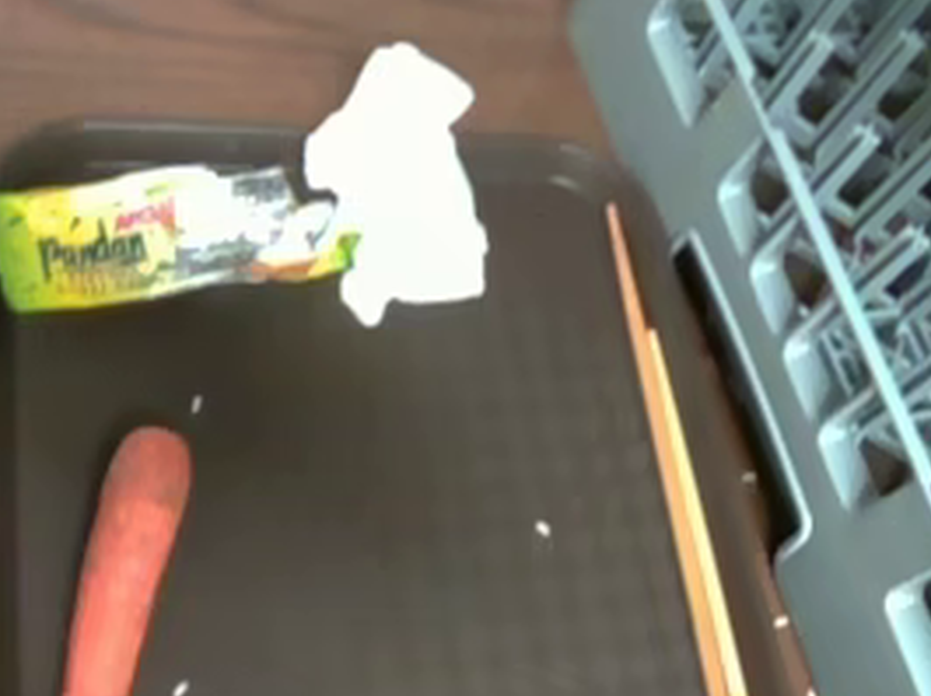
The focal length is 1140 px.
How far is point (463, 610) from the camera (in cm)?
44.2
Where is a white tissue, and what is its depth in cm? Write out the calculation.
Pixel: (379, 148)
Endpoints: (380, 51), (404, 298)
Size in the image = √((404 − 380)² + (298 − 51)²) = 248 px
Real size ≈ 11.4 cm
Depth = focal length × real size / size in the image = 1140 × 11.4 / 248 = 52.4 cm
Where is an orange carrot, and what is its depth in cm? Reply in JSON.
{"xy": [145, 484], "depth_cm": 39.9}
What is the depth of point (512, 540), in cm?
46.1
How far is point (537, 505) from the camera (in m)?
0.47
